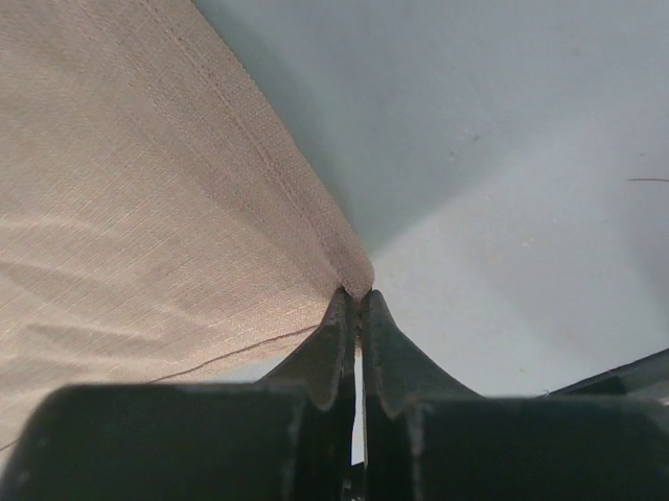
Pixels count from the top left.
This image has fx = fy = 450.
How far away from the viewer does the point at (437,238) sit? approximately 0.151 metres
How far away from the viewer does the point at (436,25) sit? approximately 0.112 metres
How far away from the viewer does the point at (513,79) sit? approximately 0.117 metres
How far away from the viewer does the point at (36,166) sit? approximately 0.153 metres
How far away from the viewer does the point at (163,317) sit? approximately 0.186 metres
How far away from the viewer does the point at (636,123) sit? approximately 0.119 metres
